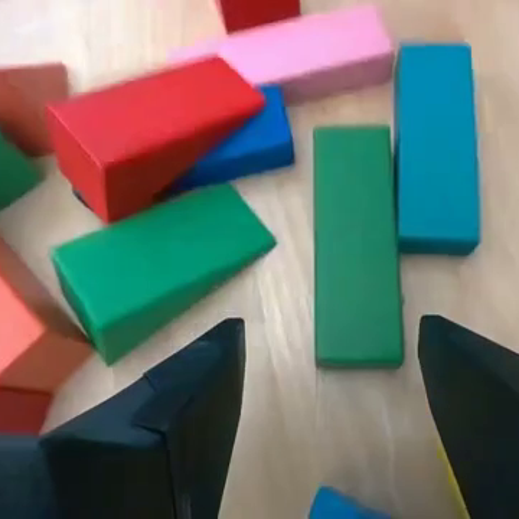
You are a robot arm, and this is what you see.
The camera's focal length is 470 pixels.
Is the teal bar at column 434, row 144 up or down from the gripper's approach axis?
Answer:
Go up.
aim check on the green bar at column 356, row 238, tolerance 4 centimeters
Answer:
yes
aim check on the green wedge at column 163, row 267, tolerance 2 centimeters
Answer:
no
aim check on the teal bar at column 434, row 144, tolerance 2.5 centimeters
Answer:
no
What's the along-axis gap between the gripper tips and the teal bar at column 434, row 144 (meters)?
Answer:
About 0.053 meters.
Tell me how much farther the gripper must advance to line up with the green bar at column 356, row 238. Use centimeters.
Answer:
Something like 3.3 centimeters.
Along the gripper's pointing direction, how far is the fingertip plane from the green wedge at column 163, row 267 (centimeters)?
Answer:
Looks like 2.9 centimeters.
